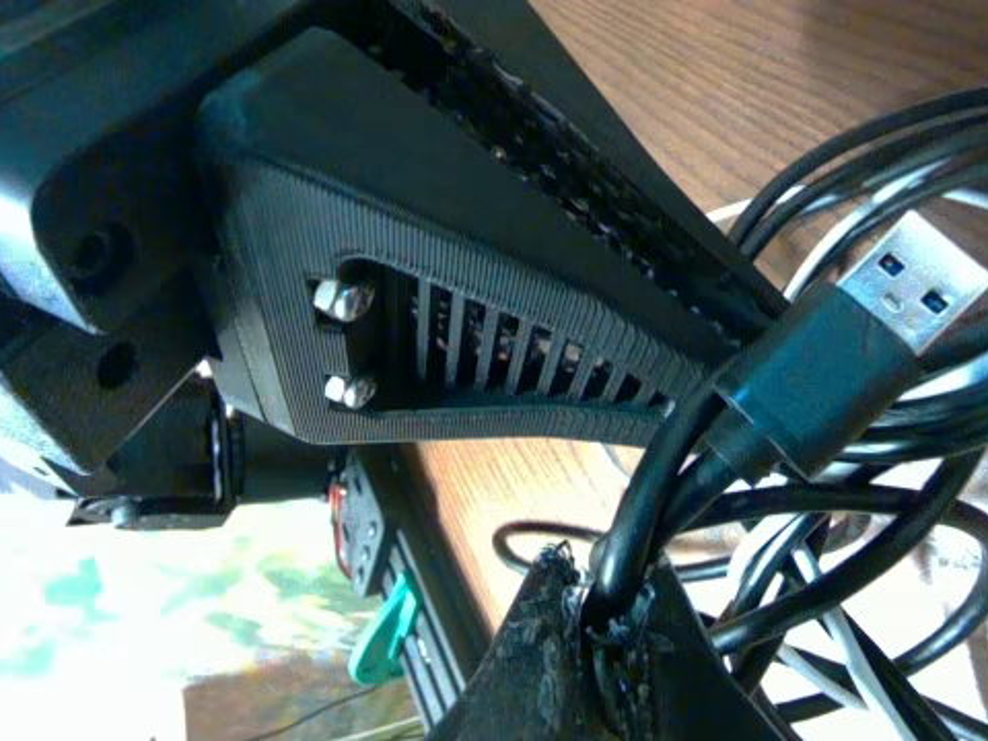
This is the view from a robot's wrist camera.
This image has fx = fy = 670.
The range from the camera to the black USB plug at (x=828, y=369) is 8 centimeters.
